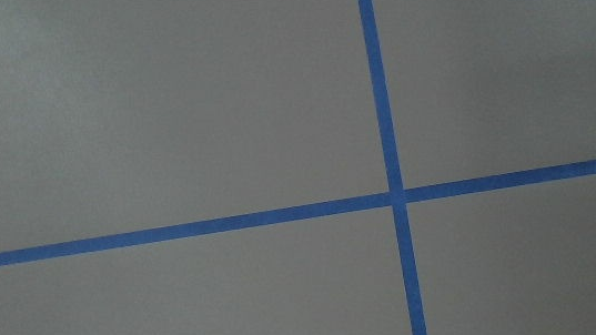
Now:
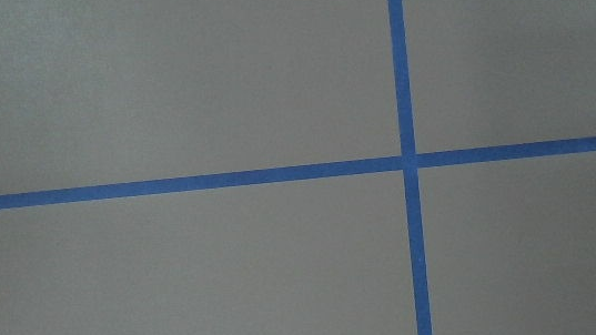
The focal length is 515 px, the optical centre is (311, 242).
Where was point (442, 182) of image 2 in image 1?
[431, 215]
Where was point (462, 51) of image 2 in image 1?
[442, 86]
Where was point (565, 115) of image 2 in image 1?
[548, 143]
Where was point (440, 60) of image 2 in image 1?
[421, 96]
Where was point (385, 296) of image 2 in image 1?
[382, 332]
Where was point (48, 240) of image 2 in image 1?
[47, 294]
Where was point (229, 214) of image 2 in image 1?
[223, 259]
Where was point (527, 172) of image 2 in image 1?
[515, 201]
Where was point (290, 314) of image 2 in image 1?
out of view
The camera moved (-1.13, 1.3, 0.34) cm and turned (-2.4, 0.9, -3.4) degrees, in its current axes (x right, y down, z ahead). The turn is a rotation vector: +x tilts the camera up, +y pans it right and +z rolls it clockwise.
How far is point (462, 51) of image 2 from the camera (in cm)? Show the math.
Same point in image 1: (442, 86)
Lens distortion: small
With the camera's turn undone = (442, 86) rotated by (2.4, -0.9, 3.4) degrees = (445, 71)
Disparity in y = 71 - 51 = 20 px
Pixels from centre = 71 - 242 = -171 px
Depth = (focal length * move down - pixels from centre * move ahead) / disparity = (515 * 1.3 - (-171) * 0.34) / 20 = (669.5 - (-58.14)) / 20 = 727.64 / 20 = 36.4 cm
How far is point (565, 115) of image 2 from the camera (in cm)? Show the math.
Same point in image 1: (548, 143)
Lens distortion: small
With the camera's turn undone = (548, 143) rotated by (2.4, -0.9, 3.4) degrees = (546, 135)
Disparity in y = 135 - 115 = 20 px
Pixels from centre = 135 - 242 = -107 px
Depth = (focal length * move down - pixels from centre * move ahead) / disparity = (515 * 1.3 - (-107) * 0.34) / 20 = (669.5 - (-36.38)) / 20 = 705.88 / 20 = 35.3 cm
